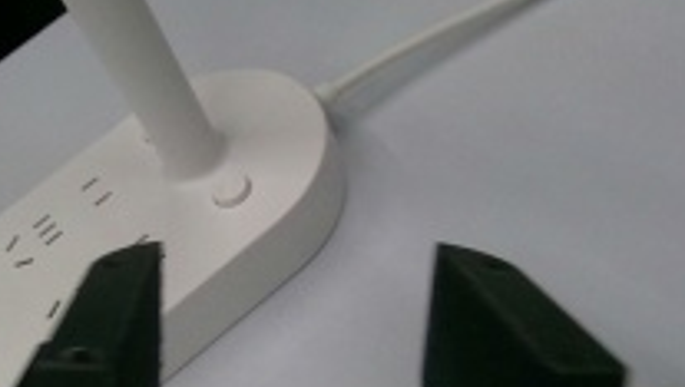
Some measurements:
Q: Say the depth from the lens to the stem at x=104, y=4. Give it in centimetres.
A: 20.8 centimetres
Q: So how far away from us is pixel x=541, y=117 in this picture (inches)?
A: 11.1 inches
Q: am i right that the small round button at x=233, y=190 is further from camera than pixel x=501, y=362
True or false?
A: true
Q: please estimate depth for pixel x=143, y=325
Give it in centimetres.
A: 8.8 centimetres
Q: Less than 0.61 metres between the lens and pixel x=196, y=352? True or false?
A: true
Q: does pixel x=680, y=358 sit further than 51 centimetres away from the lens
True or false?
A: false
